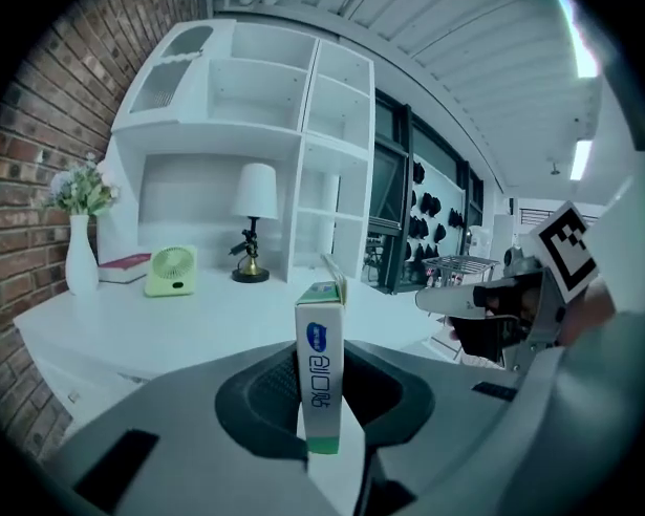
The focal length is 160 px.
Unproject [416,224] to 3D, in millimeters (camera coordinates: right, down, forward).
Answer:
(1054, -372, 1621)

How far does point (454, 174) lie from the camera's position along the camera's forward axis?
2017 millimetres

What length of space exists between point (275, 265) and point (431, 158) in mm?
2396

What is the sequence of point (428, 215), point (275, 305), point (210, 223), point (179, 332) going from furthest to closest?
point (428, 215), point (210, 223), point (275, 305), point (179, 332)

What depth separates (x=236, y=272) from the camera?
511 mm

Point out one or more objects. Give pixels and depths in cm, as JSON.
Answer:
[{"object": "small green-and-white box", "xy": [321, 358], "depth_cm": 7.6}]

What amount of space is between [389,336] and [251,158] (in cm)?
88.3

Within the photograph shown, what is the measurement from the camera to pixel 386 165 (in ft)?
4.775

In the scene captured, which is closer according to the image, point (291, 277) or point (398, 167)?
point (291, 277)

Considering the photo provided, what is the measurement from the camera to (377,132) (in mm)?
1219

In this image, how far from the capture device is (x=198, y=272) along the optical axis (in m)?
0.509

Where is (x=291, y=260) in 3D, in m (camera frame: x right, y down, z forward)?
(-0.103, 0.009, 0.515)

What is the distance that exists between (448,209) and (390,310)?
2434 mm

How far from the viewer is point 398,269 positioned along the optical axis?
5.058ft

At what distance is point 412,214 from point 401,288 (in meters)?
0.853

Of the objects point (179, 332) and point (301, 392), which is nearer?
point (301, 392)

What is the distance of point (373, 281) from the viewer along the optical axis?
169.9cm

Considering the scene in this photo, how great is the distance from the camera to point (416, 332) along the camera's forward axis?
0.937 ft
